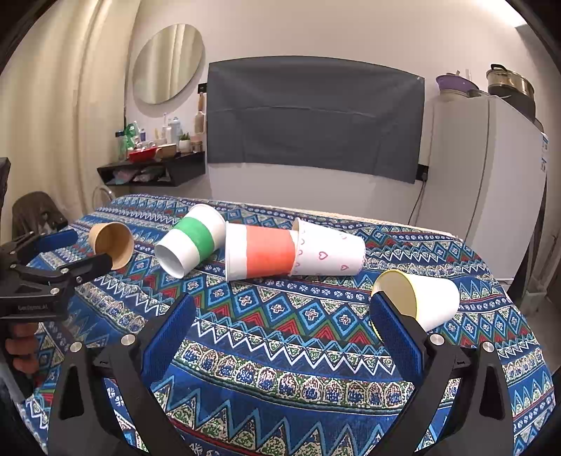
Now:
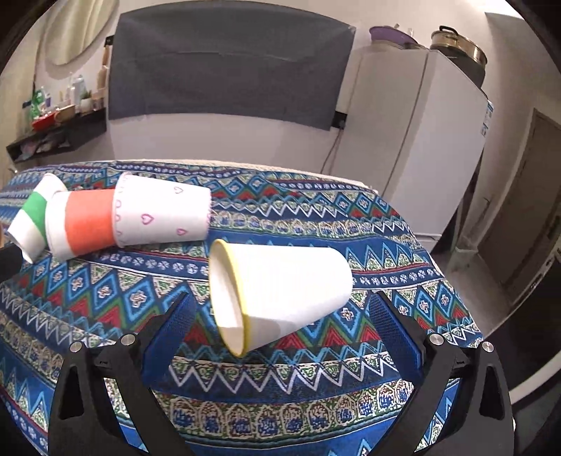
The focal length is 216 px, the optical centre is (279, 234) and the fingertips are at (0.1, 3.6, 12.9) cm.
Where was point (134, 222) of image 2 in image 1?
[312, 257]
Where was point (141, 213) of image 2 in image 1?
[319, 250]
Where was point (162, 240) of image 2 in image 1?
[324, 273]
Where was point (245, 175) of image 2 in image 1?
[367, 228]
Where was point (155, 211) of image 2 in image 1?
[328, 250]
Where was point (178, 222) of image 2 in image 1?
[343, 260]
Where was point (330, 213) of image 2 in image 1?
[433, 259]
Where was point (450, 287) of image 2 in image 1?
[518, 311]
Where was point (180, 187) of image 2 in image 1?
[344, 235]
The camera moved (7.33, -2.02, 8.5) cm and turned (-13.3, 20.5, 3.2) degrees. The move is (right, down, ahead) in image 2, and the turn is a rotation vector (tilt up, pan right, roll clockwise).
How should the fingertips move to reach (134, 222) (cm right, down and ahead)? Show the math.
Match in image 1: (312, 257)
Lens distortion: too large to triangulate
Estimated depth ~ 15.4 cm
Right of the camera ~ -12.3 cm
Down from the camera ~ -1.0 cm
From the fingertips = (right, down, depth) - fingertips = (-12.3, -1.0, 15.4) - (0.1, 3.6, 12.9) = (-12.4, -4.6, 2.5) cm
Between the fingers? no
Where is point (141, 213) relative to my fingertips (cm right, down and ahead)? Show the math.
Match in image 1: (319, 250)
Lens distortion: too large to triangulate
Estimated depth ~ 15.6 cm
Right of the camera ~ -11.7 cm
Down from the camera ~ -1.8 cm
From the fingertips = (right, down, depth) - fingertips = (-11.7, -1.8, 15.6) - (0.1, 3.6, 12.9) = (-11.8, -5.4, 2.7) cm
Between the fingers? no
